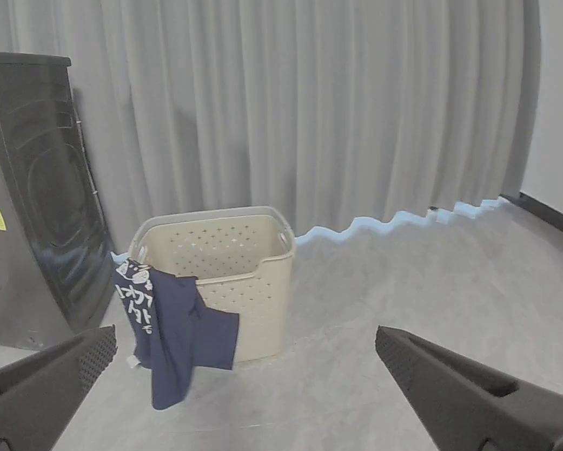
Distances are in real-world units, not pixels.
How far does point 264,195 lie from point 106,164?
0.652m

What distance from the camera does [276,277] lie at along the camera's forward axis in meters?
0.614

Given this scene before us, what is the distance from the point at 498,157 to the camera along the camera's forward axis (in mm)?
1334

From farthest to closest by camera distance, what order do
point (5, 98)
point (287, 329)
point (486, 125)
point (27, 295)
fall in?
point (486, 125) > point (287, 329) > point (27, 295) > point (5, 98)

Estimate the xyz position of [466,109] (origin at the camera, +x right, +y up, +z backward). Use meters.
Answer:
(0.880, 0.508, -1.133)

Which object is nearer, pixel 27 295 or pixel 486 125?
pixel 27 295

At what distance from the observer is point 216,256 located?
2.732ft

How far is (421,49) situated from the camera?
0.972 metres

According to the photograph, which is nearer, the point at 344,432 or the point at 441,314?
the point at 344,432

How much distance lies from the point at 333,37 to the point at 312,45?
95 millimetres

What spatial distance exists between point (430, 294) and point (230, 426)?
2.529ft

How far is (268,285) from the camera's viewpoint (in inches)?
24.46

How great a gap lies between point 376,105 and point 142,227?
97.2 cm

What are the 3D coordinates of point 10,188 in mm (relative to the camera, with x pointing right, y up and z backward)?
(-566, 62, -423)

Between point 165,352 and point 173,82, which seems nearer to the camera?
point 165,352

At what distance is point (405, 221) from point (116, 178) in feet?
4.533

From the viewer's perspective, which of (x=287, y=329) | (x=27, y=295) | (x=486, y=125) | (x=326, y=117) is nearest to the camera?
(x=27, y=295)

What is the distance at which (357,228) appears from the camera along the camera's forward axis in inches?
54.01

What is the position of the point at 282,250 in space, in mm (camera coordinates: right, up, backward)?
(2, -66, -749)

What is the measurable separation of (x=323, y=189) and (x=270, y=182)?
24.0 centimetres

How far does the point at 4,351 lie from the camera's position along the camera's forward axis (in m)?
0.623

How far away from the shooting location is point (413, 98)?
106.9 cm

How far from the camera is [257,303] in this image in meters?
0.642
